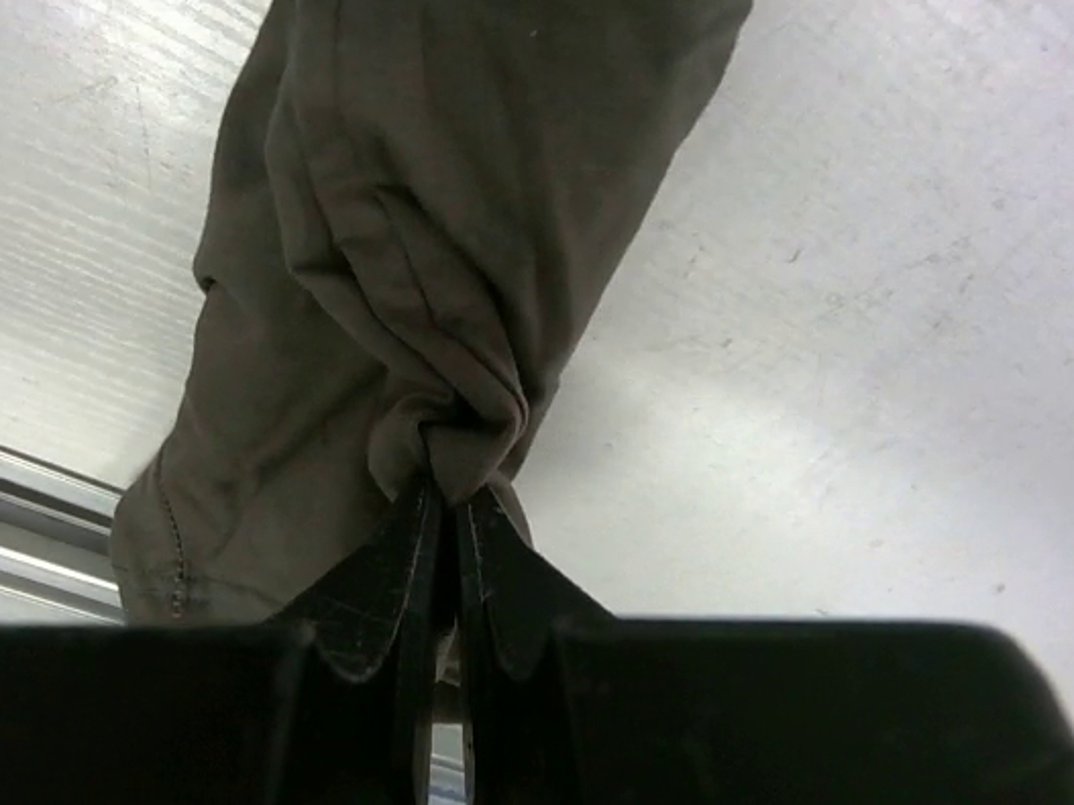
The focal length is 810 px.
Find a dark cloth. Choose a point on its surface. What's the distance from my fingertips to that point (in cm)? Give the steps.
Where the fingertips would meet: pixel (434, 479), depth ≈ 14.9 cm
Dark cloth: pixel (475, 84), depth ≈ 12.9 cm
Ahead = object depth - fingertip depth = 12.9 - 14.9 = -2.0 cm
Right of the fingertips ≈ 0.7 cm
Down from the fingertips ≈ -6.6 cm
Distance = √(ahead² + right² + down²) = √((-2.0)² + 0.7² + (-6.6)²) = 6.9 cm
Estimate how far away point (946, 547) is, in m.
0.248
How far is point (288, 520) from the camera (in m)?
0.183
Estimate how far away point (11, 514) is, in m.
0.235
